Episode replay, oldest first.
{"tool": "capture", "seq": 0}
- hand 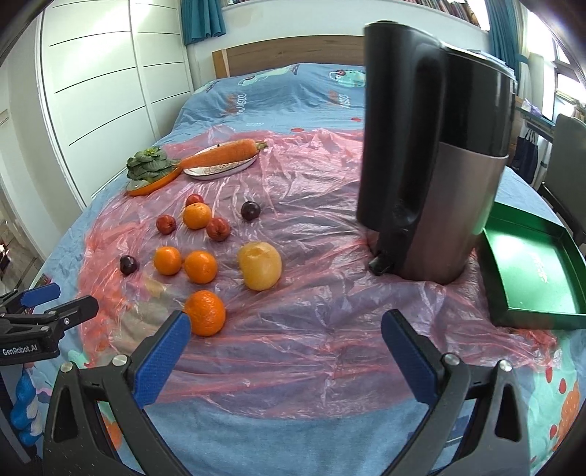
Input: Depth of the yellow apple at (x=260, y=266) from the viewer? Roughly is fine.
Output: Approx. 22 cm
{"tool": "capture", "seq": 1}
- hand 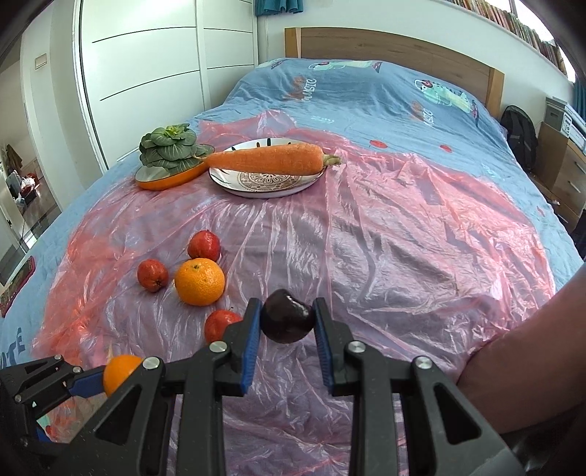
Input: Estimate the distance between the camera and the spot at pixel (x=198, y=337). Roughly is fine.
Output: Approx. 17 cm
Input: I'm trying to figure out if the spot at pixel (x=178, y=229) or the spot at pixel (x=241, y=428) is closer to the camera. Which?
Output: The spot at pixel (x=241, y=428)
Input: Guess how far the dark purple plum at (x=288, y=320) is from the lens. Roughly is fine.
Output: Approx. 10 cm
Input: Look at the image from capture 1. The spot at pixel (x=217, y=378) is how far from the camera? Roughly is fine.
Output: Approx. 7 cm
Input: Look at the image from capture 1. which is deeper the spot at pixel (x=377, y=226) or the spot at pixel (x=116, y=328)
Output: The spot at pixel (x=377, y=226)
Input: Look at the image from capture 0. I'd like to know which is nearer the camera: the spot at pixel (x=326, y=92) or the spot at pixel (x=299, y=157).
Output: The spot at pixel (x=299, y=157)
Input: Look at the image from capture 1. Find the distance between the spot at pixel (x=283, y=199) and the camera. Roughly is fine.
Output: Approx. 29 cm
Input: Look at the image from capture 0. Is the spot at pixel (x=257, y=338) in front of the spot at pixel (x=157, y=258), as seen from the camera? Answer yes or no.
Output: Yes
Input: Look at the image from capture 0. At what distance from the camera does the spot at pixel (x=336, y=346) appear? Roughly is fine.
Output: Approx. 18 cm
